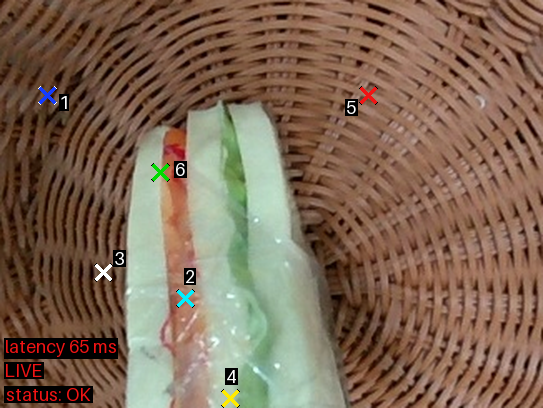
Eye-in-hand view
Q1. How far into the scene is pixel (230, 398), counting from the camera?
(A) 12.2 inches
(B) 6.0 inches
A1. (B)

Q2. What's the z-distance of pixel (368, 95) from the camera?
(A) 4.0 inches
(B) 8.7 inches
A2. (B)

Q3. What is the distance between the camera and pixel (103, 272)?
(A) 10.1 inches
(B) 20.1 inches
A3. (A)

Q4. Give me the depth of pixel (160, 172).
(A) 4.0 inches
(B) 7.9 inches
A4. (B)

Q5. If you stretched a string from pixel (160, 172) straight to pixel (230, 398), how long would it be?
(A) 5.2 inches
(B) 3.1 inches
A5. (B)

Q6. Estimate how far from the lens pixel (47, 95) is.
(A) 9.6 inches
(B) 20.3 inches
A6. (A)

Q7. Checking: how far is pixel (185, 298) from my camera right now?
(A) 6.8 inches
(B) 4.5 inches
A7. (A)

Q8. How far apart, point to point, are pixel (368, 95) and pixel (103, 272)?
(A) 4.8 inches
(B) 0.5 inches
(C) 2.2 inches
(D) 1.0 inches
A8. (A)

